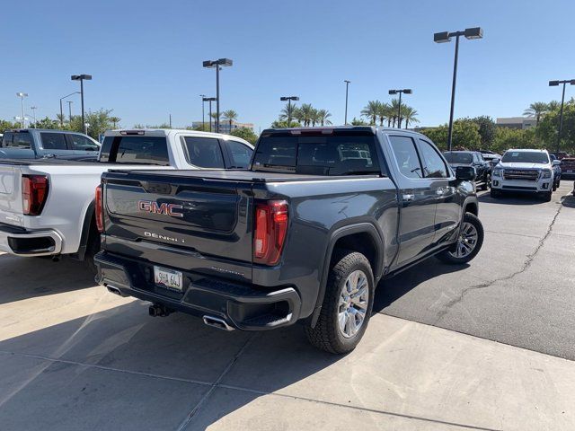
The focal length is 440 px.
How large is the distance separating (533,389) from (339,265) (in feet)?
5.43

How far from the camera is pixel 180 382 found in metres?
3.24

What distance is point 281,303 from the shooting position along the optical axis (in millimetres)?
2951

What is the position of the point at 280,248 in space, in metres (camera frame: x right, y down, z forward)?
(-0.04, 0.21, 2.79)

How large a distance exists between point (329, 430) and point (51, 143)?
13.3 meters

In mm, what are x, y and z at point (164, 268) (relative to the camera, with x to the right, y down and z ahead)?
(-900, 386, 3252)

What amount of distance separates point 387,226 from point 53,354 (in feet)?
9.89

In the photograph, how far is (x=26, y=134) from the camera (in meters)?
13.0

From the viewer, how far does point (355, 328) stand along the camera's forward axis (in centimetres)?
371

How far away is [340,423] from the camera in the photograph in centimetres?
279

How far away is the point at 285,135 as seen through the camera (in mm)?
4918

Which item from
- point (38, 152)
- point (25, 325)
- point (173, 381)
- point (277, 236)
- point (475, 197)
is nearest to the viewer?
point (277, 236)

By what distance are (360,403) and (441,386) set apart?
67cm

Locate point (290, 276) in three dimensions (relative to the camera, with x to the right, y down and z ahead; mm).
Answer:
(20, 395, 2887)

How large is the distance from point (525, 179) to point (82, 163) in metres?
14.4

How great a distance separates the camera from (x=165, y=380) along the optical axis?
10.7ft

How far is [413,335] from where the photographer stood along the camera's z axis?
4.06m

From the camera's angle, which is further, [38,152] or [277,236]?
[38,152]

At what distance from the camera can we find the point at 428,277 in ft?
19.2

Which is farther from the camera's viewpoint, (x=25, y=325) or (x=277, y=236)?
(x=25, y=325)

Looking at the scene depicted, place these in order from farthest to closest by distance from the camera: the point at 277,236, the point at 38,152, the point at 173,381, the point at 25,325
the point at 38,152 > the point at 25,325 > the point at 173,381 > the point at 277,236

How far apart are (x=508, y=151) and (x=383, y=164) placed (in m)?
15.1

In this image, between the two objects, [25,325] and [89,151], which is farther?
[89,151]
